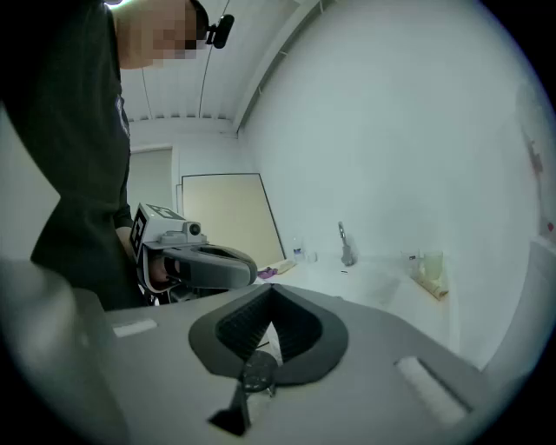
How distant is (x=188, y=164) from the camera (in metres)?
1.405

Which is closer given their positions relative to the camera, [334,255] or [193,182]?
[334,255]

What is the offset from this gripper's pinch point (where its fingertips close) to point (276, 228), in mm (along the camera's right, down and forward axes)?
(-7, 39, 1279)

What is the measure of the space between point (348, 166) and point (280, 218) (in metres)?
0.802

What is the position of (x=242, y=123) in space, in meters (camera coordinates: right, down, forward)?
(-0.539, -1.468, 1.714)

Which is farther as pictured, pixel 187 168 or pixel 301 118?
pixel 187 168

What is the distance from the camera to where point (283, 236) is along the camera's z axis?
129.6cm

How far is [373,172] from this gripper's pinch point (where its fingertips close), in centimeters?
72.1

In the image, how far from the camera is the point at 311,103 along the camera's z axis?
75.0cm

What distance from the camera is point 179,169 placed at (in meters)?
1.350

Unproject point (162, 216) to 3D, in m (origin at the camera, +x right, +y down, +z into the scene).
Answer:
(-0.154, -0.004, 0.141)

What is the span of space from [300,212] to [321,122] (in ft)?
2.209

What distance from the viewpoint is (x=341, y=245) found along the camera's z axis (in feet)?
2.535

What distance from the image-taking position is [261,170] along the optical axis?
1.470m

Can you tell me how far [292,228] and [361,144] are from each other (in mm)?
825

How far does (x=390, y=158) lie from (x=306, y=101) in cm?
74.8

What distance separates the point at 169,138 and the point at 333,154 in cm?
209.8

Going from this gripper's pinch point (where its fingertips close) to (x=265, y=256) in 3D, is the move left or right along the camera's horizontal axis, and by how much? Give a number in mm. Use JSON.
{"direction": "left", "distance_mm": 117}

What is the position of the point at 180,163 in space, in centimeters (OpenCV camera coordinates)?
(-124.1, -70.8, 136.6)

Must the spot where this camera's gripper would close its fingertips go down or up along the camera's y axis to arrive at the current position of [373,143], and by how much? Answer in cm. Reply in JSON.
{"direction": "up", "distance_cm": 43.3}

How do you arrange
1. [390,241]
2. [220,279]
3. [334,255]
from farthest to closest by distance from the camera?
1. [334,255]
2. [390,241]
3. [220,279]

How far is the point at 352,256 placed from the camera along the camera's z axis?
2.160 feet

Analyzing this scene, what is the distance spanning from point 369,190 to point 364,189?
1.18 inches

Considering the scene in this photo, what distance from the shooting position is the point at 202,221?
111.1 centimetres

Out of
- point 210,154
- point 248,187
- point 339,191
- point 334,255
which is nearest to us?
point 339,191

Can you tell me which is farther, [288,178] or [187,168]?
[187,168]

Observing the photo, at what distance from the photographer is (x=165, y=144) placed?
1.314m
